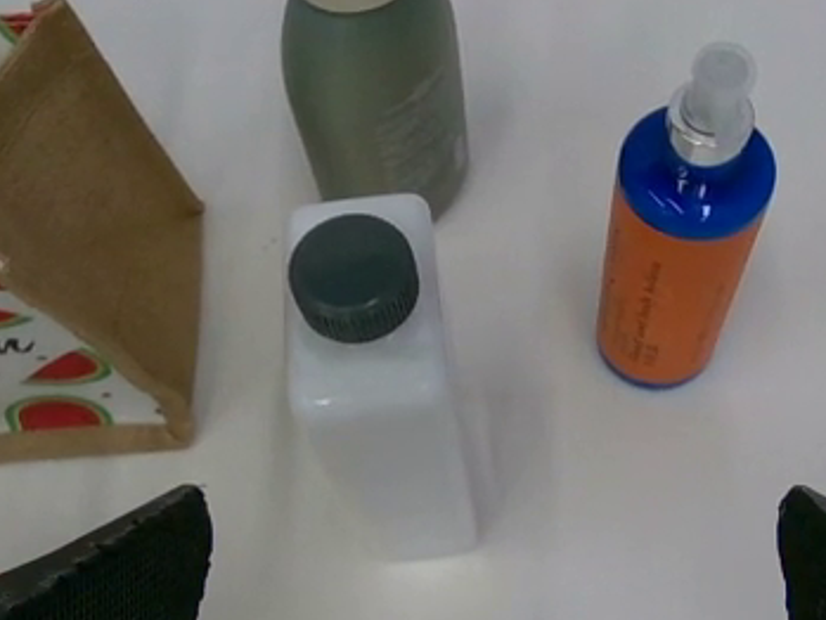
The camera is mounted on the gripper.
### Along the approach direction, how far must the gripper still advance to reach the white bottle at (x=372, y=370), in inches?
The forward offset of the white bottle at (x=372, y=370) from the gripper's fingertips along the tool axis is 3.5 inches.

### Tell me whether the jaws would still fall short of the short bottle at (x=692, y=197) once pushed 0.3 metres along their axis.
No.

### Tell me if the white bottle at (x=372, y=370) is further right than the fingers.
No.

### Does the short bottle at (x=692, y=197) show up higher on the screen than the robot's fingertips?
Yes.

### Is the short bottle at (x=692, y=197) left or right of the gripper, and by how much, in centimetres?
The left/right displacement of the short bottle at (x=692, y=197) relative to the tool tip is 6.6 centimetres right.

